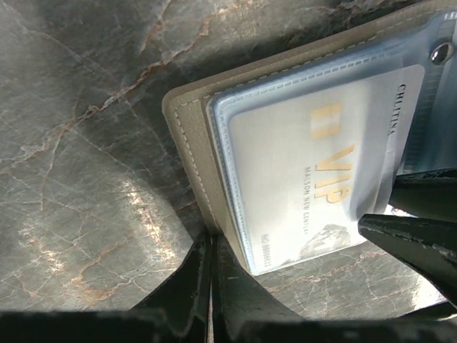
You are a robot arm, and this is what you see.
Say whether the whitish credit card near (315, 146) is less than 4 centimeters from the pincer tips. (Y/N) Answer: N
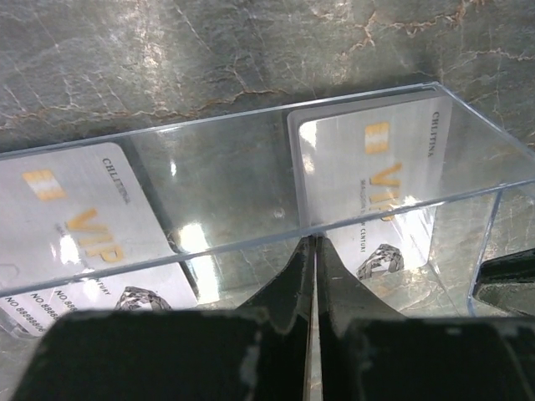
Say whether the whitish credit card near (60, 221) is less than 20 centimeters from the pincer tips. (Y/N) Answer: Y
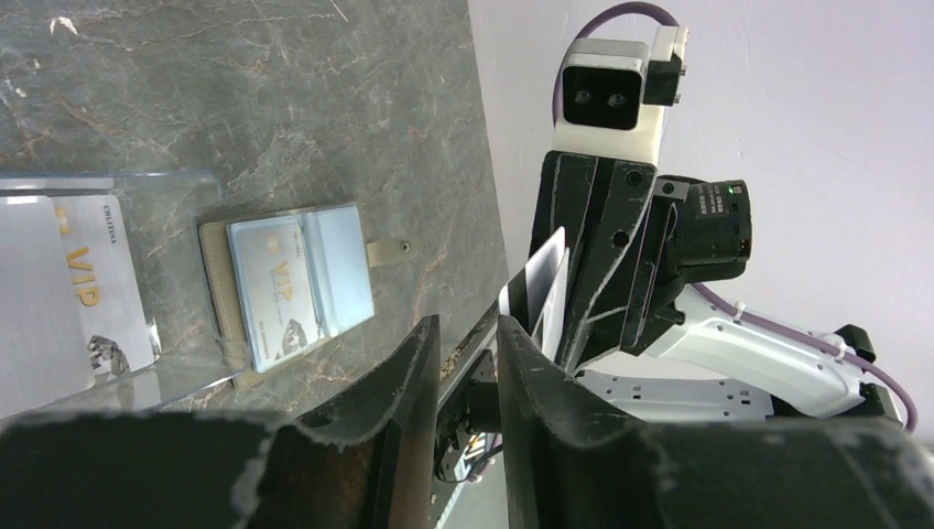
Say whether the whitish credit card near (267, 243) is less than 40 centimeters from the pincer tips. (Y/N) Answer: Y
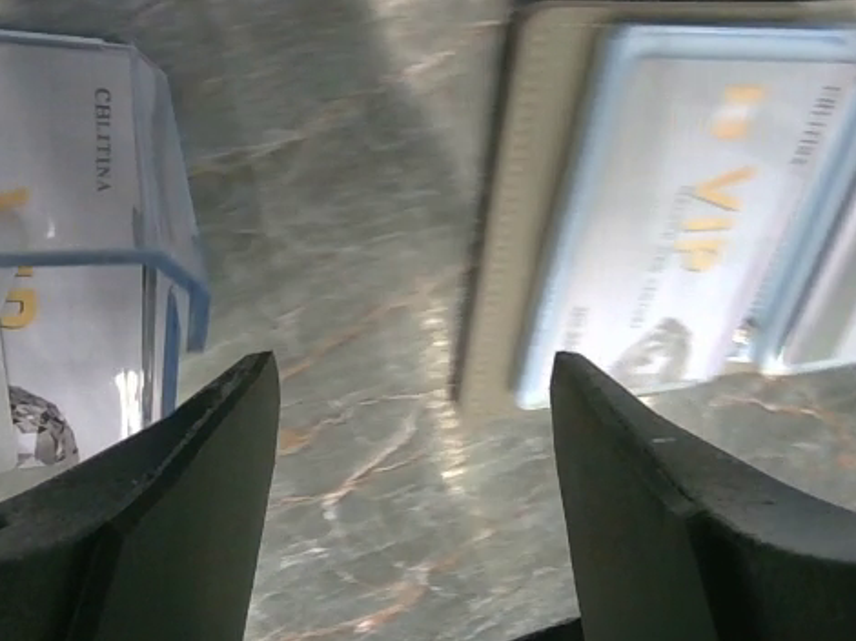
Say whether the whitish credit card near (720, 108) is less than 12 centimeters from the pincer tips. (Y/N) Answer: Y
